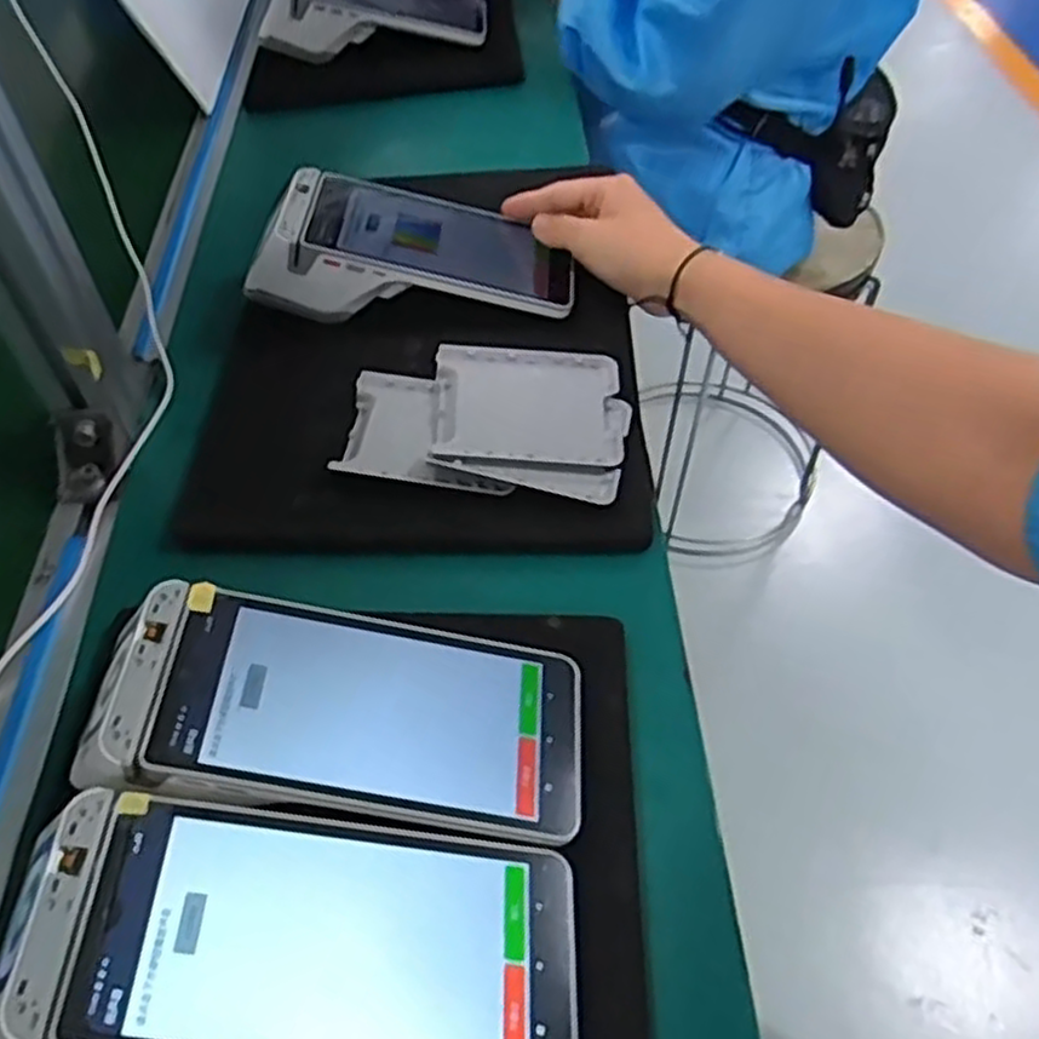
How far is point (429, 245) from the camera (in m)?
0.516
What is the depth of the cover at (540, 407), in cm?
47.1
